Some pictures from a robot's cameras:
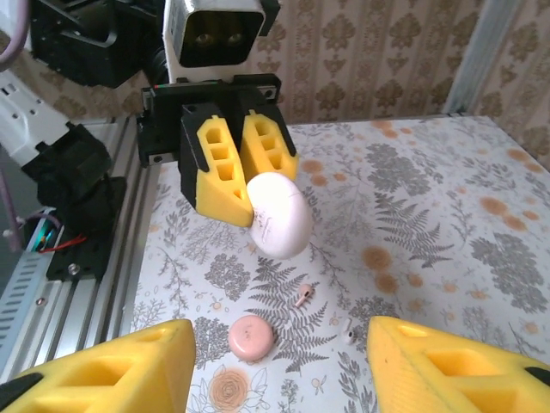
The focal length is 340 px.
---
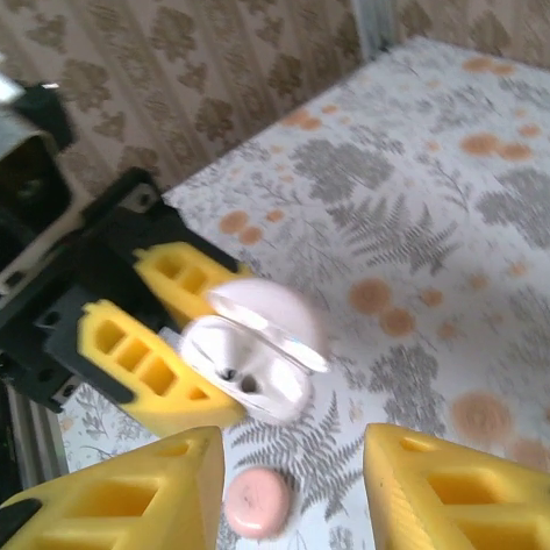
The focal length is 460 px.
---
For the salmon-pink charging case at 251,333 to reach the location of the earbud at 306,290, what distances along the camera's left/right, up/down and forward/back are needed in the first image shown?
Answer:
right 6.4 cm, up 3.5 cm, forward 5.0 cm
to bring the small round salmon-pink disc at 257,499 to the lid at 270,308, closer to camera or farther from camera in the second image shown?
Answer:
closer
